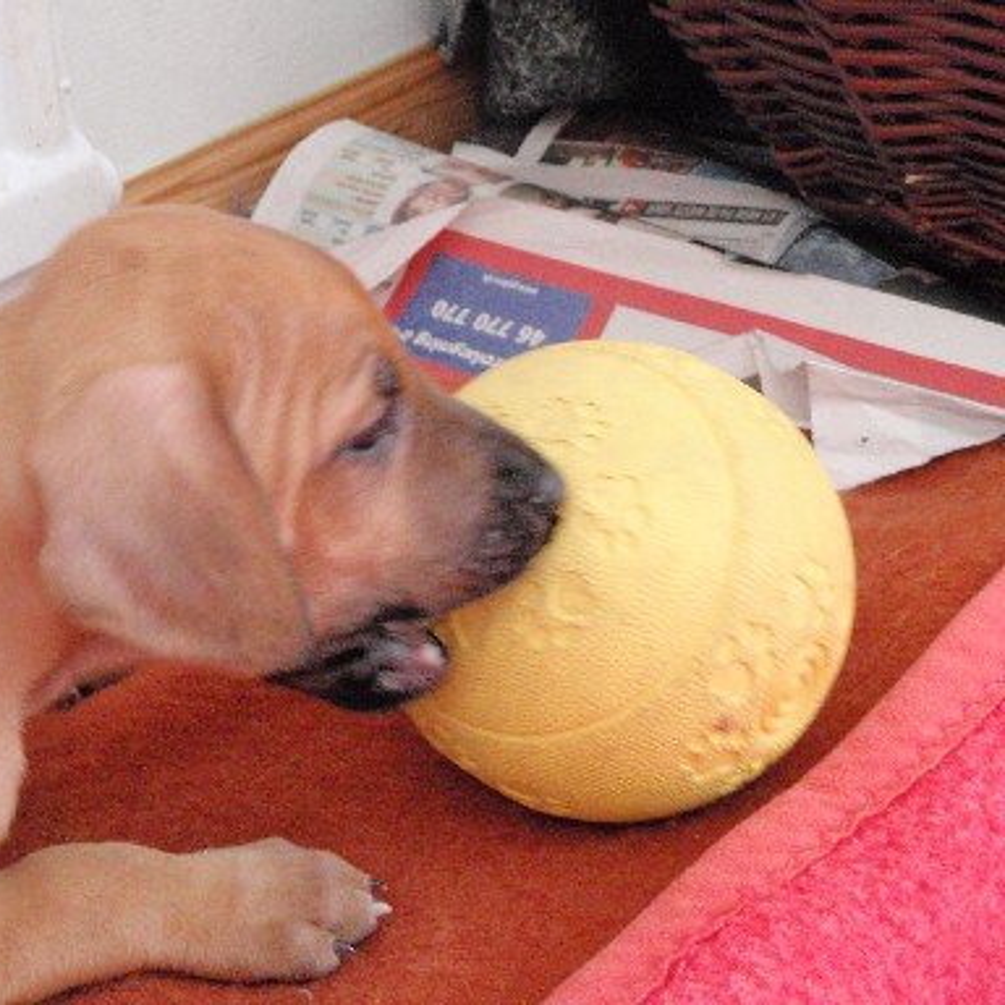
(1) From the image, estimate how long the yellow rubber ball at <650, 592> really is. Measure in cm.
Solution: 13.5 centimetres end to end.
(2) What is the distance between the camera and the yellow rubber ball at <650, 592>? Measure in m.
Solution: Maybe 0.852 metres.
